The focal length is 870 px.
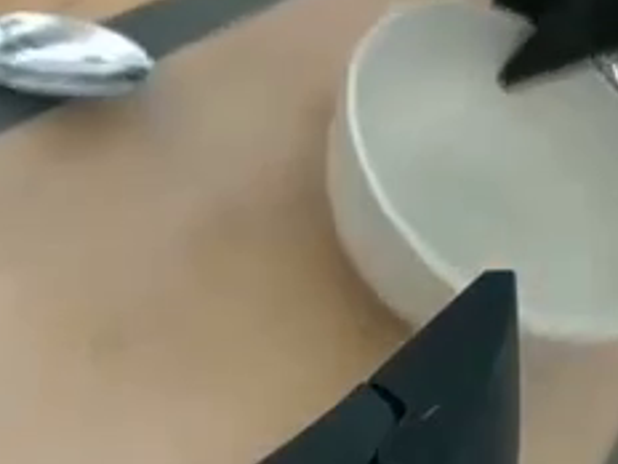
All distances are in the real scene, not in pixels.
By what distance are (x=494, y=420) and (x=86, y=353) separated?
0.774 feet

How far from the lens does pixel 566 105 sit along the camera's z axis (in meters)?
0.363

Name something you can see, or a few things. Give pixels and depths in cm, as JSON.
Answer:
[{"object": "bowl", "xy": [507, 180], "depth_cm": 36.4}]

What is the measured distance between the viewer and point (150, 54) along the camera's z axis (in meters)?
0.367

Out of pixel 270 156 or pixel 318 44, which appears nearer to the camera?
pixel 270 156

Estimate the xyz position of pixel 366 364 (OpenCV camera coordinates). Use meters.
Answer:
(0.023, 0.049, 0.333)

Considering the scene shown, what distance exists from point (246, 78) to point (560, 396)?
0.190 meters

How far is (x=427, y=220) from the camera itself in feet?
1.139

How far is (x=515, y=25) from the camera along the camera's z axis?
1.153 ft

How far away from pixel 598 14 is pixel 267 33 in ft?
0.501

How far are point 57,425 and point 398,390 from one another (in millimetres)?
227

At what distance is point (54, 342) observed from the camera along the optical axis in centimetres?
29.5

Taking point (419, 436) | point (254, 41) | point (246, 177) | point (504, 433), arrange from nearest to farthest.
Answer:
1. point (419, 436)
2. point (504, 433)
3. point (246, 177)
4. point (254, 41)

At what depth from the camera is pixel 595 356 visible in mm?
378

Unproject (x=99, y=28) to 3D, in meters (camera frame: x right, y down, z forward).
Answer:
(-0.076, -0.076, 0.341)

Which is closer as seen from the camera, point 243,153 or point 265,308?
point 265,308

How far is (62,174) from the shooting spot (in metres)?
0.325

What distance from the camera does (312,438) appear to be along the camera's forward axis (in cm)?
6.9
